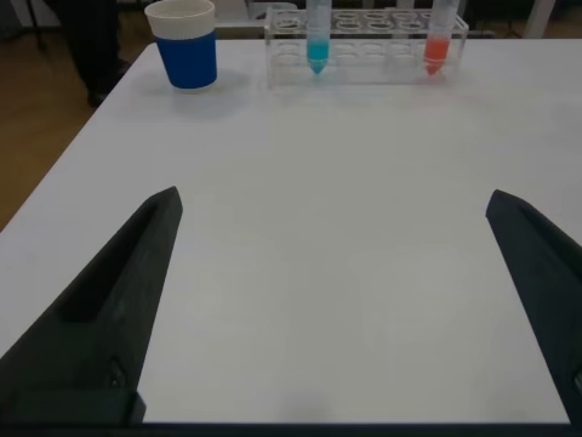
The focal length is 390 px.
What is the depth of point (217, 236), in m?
0.306
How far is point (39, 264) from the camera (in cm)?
28.5
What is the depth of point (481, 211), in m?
0.326
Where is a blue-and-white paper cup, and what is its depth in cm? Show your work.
Position in the image: (182, 18)
Endpoints: (158, 46), (215, 44)
Size in the image = √((215 - 158)² + (46 - 44)²) = 57 px
Physical size ≈ 6.4 cm
Depth = focal length × physical size / size in the image = 390 × 6.4 / 57 = 43.8 cm
